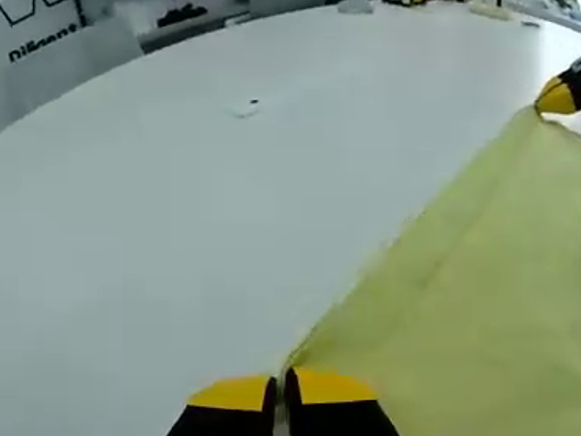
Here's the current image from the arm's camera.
Q1. From the camera, how far is the white table at x=153, y=257? Give it in centimeters.
A1. 18.5

Q2. is the pale yellow garment at x=528, y=319 further away than 20cm from cam
A2. nope

Q3. which is nearer, the point at x=461, y=324 or the point at x=77, y=74
A3. point at x=461, y=324

